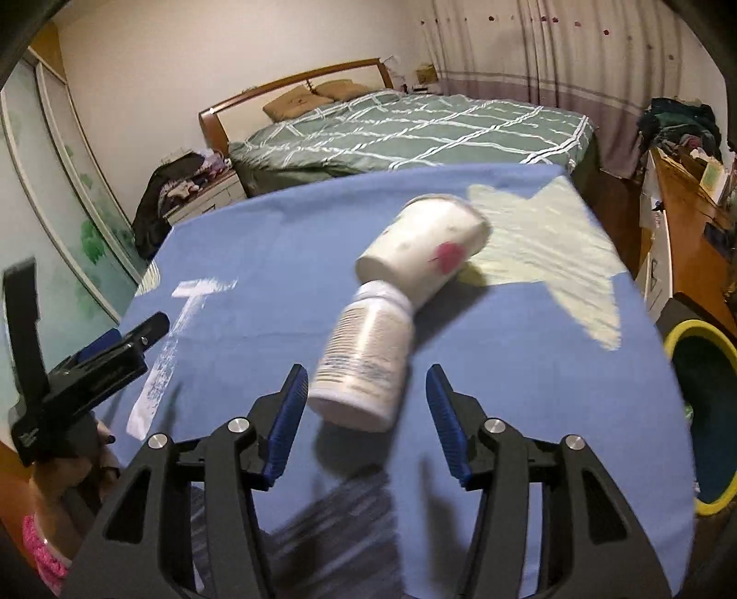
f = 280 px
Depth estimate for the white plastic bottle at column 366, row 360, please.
141 mm.
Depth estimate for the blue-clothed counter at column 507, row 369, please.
160 mm.
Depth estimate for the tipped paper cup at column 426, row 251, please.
176 mm.
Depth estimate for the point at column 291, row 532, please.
117 mm.
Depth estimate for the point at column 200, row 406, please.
187 mm.
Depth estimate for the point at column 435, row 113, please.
1381 mm.
